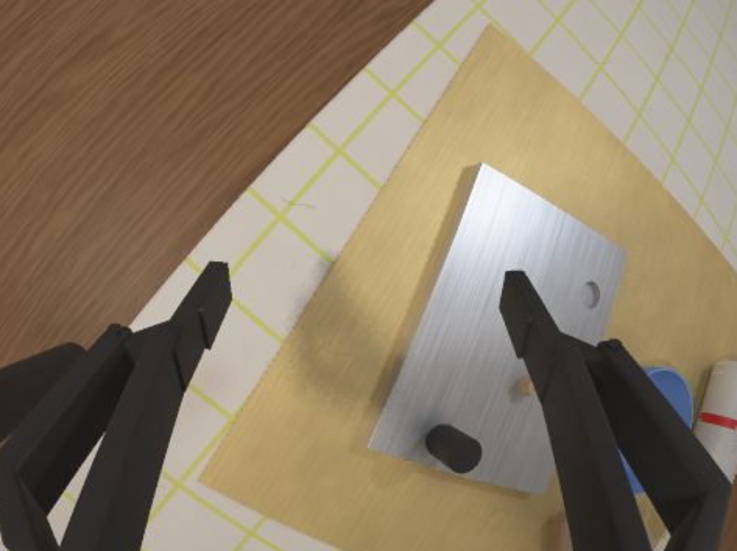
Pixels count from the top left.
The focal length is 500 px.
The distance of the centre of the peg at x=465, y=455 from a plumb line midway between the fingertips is 11.9cm.
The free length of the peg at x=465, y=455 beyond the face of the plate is 3.0cm.
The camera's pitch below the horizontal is 73 degrees.
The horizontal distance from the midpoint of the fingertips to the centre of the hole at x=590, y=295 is 18.6cm.
